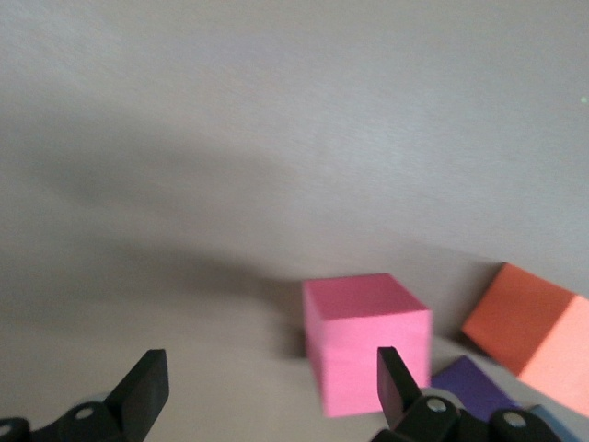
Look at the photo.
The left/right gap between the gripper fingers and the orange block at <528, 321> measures 6.1 inches to the right.
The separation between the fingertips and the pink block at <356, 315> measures 2.0 inches.
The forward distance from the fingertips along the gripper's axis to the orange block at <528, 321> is 2.0 inches.
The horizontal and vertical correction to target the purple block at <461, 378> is 5.1 inches to the right and 2.4 inches down.
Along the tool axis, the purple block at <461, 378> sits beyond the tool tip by 3.2 inches.
